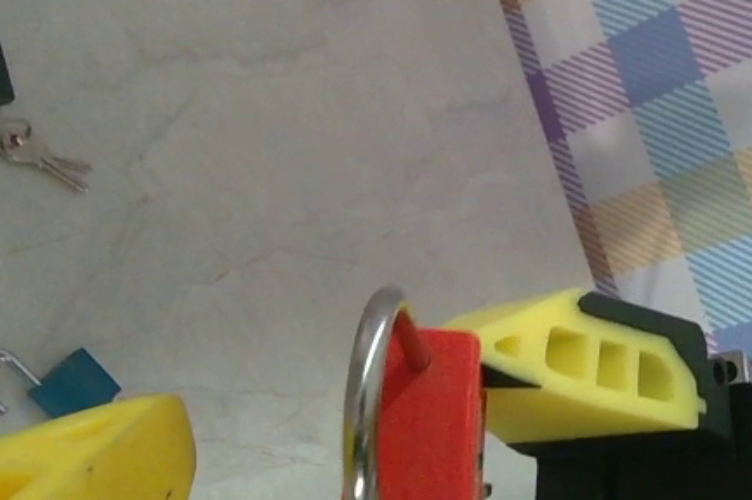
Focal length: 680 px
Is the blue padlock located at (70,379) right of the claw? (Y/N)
N
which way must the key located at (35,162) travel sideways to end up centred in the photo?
right
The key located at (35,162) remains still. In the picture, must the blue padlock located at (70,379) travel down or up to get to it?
up
